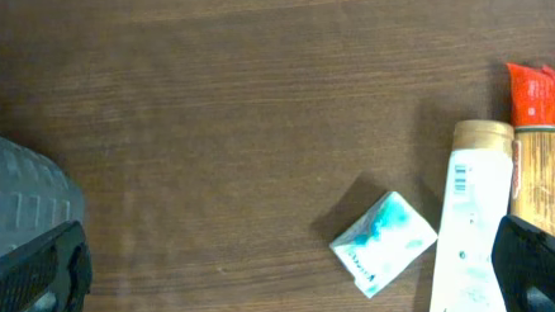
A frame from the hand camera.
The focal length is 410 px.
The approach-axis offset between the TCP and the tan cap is 23cm.
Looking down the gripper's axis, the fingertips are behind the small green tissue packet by 18cm.
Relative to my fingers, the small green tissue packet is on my right.
